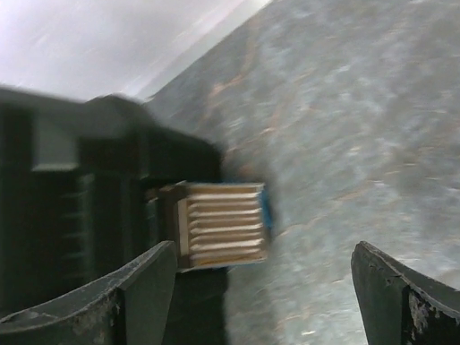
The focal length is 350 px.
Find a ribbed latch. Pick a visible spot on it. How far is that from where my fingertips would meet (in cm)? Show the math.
Where the fingertips would meet: at (262, 249), depth ~ 14.9 cm
Ribbed latch: at (223, 225), depth ~ 28.0 cm
Forward = object depth - fingertip depth = 28.0 - 14.9 = 13.1 cm
Right of the fingertips ~ -3.3 cm
Down from the fingertips ~ -0.4 cm
Distance = sqrt(forward**2 + right**2 + down**2) = sqrt(13.1**2 + (-3.3)**2 + (-0.4)**2) = 13.5 cm
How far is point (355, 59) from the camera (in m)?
0.268
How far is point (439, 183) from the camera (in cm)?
23.3
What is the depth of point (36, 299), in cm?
20.4
